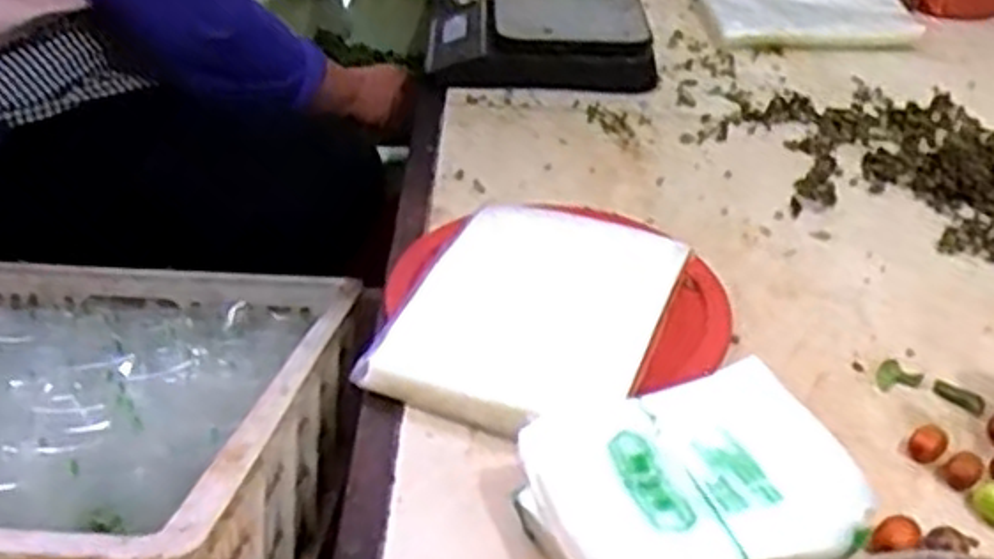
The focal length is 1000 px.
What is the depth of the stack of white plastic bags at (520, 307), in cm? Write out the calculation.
Opposite edges: (391, 315), (627, 395)
Actual span: about 16.5 cm
Apparent span = sqrt((627 - 391)^2 + (395 - 315)^2) = 249 px
Depth = focal length * actual span / apparent span = 1000 * 16.5 / 249 = 66.3 cm
